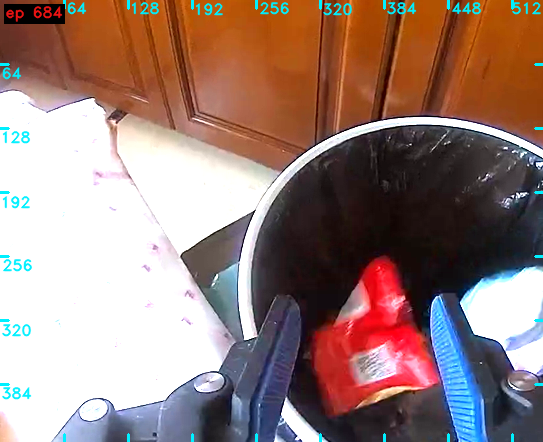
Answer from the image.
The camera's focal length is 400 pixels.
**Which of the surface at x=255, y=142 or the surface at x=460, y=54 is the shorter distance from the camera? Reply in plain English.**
For the surface at x=255, y=142 versus the surface at x=460, y=54, closer to the camera is the surface at x=460, y=54.

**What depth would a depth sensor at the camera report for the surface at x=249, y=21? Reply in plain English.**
Looking through the camera, the surface at x=249, y=21 is about 0.571 meters away.

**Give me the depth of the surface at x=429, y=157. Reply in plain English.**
The picture puts the surface at x=429, y=157 at a depth of 0.217 meters.

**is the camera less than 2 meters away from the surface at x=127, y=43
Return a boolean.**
True

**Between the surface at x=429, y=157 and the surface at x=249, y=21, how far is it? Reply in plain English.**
distance from the surface at x=249, y=21 to the surface at x=429, y=157 is roughly 0.462 meters

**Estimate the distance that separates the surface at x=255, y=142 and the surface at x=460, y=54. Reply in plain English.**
The distance from the surface at x=255, y=142 to the surface at x=460, y=54 is 0.437 meters.

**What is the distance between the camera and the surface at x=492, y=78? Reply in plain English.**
The surface at x=492, y=78 sits 0.436 meters from the camera.

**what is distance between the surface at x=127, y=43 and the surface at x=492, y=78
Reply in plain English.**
The estimated distance from the surface at x=492, y=78 to the surface at x=127, y=43 is 0.716 meters.

